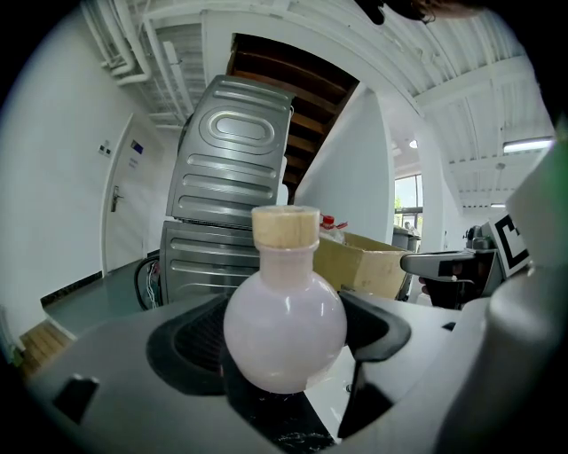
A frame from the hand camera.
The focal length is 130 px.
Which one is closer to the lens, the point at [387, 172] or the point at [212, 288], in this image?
the point at [212, 288]
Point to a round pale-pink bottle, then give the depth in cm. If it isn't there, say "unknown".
[285, 315], 6.5 centimetres
